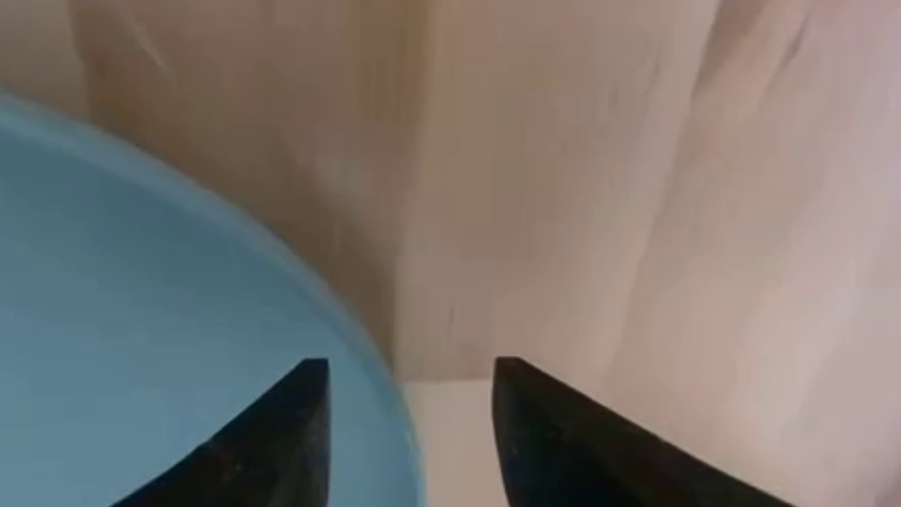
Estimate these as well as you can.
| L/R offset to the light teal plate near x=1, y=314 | Left 3in. |
